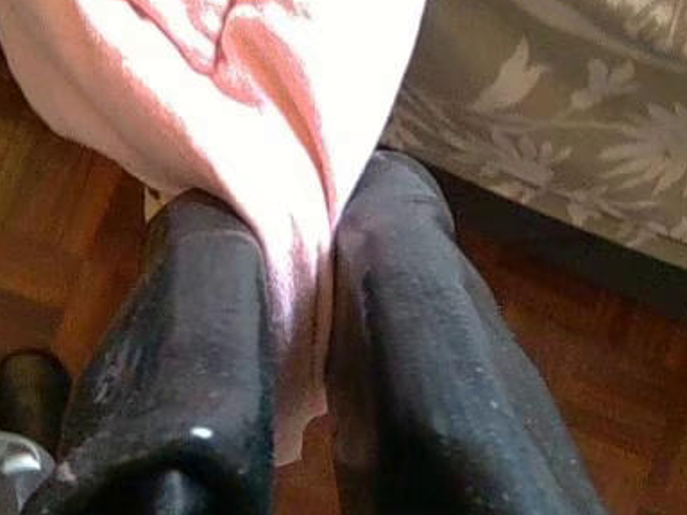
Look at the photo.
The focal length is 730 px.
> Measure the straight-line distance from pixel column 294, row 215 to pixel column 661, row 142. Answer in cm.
about 44.8cm
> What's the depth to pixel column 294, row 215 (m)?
about 0.075m
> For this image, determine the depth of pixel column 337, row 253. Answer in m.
about 0.075m
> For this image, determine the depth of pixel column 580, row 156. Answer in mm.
about 501mm
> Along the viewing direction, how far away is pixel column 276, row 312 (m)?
about 0.072m
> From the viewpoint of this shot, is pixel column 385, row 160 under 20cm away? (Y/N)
Y
